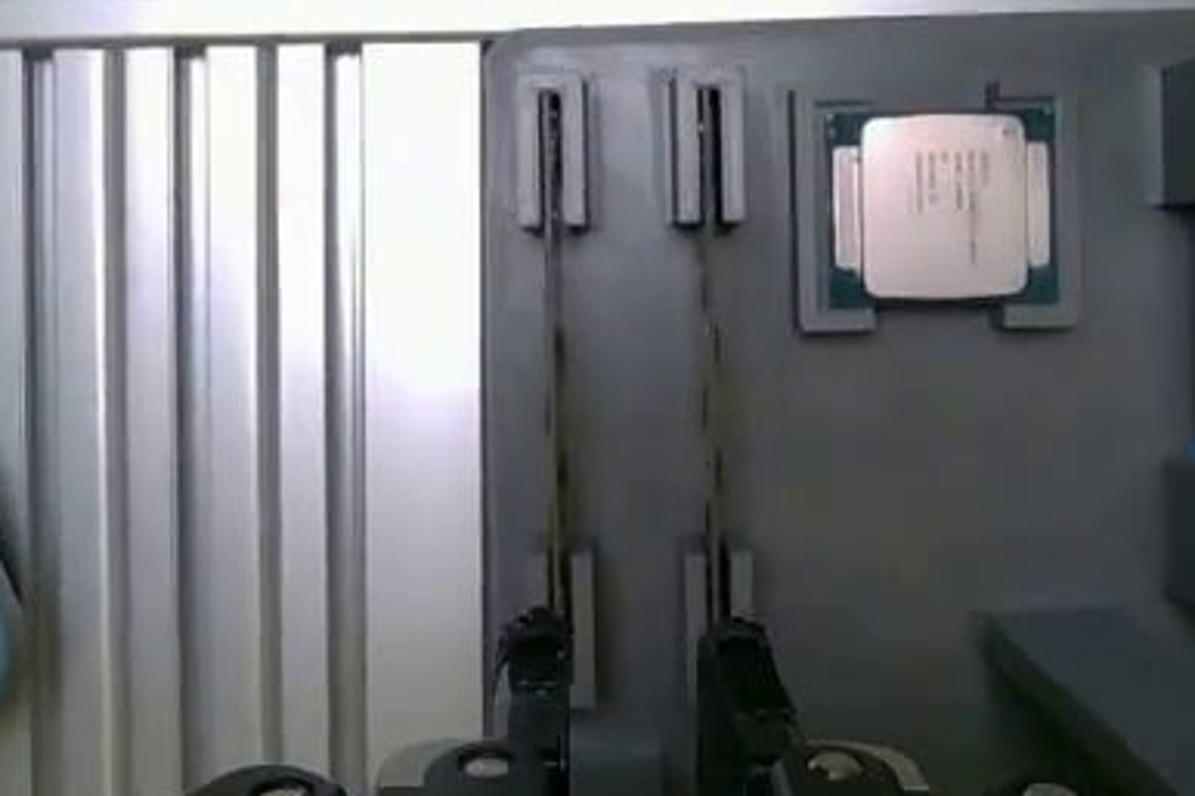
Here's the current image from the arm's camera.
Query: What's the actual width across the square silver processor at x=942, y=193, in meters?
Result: 0.048
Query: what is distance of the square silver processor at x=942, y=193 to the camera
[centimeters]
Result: 27.6
